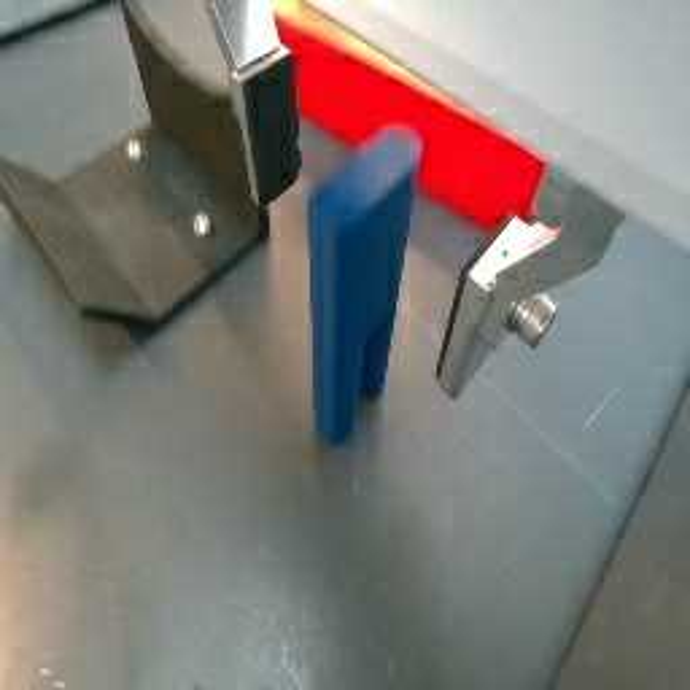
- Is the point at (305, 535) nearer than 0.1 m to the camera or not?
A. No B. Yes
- A
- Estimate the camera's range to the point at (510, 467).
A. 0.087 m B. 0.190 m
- B
